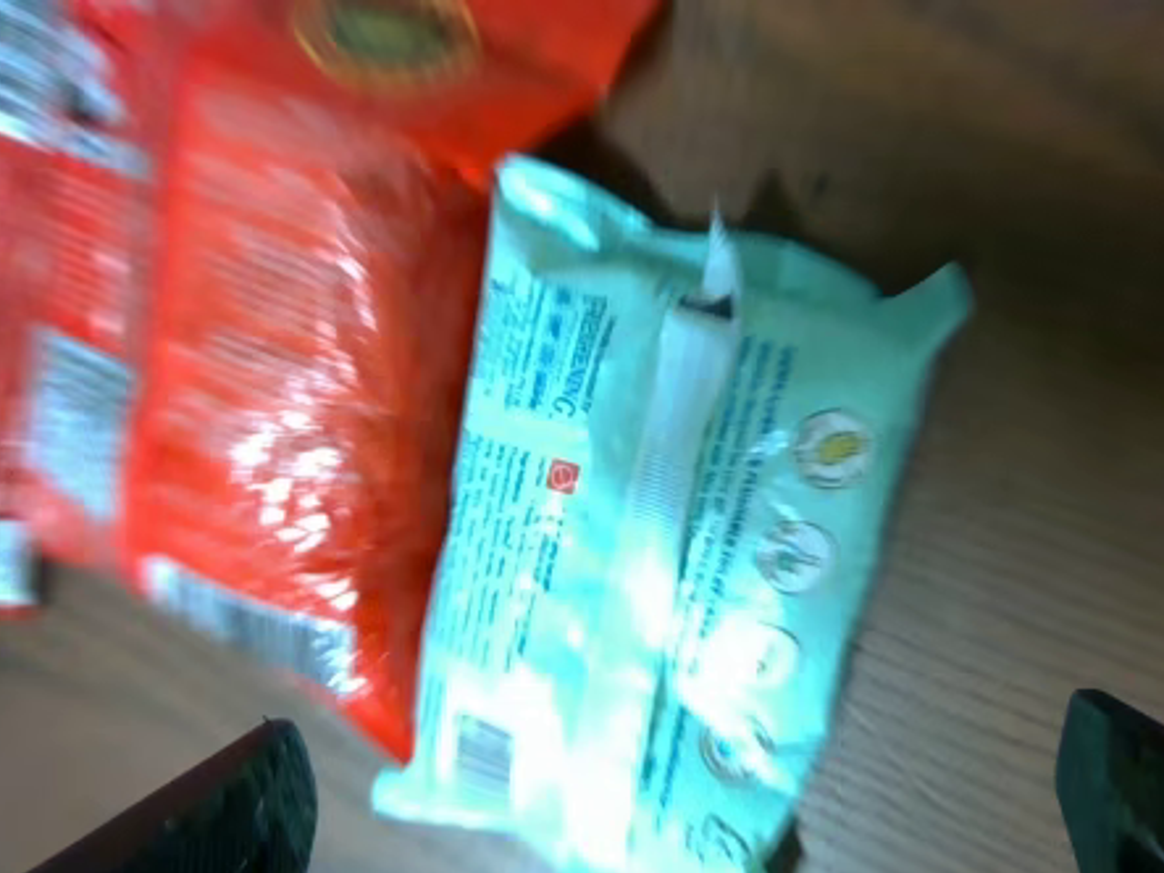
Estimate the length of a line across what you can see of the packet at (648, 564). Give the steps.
True size ≈ 11.7 cm
Edges: (570, 867), (733, 238)
Apparent size = sqrt((733 - 570)^2 + (867 - 238)^2) = 650 px
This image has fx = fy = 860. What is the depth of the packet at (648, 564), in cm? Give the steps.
Distance from the camera = focal length * true size / apparent size = 860 * 11.7 / 650 = 15.5 cm
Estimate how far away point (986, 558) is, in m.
0.152
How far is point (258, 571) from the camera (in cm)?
15.2
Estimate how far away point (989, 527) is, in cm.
15.1
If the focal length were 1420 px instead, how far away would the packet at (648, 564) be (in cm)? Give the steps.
Distance from the camera = focal length * true size / apparent size = 1420 * 11.7 / 650 = 25.6 cm
